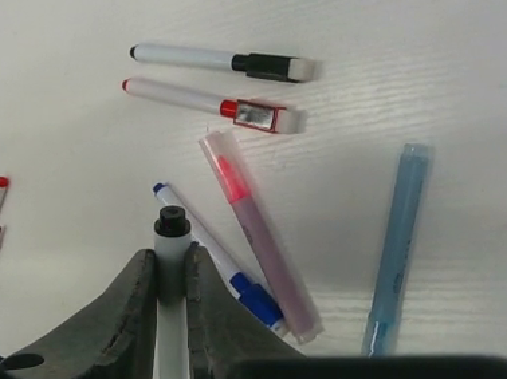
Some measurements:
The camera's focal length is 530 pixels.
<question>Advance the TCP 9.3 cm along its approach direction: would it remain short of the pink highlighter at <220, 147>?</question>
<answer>Yes</answer>
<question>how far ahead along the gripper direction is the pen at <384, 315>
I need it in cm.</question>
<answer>3.0 cm</answer>
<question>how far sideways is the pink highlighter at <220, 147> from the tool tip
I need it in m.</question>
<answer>0.021 m to the right</answer>
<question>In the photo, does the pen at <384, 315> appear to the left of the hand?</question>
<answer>No</answer>
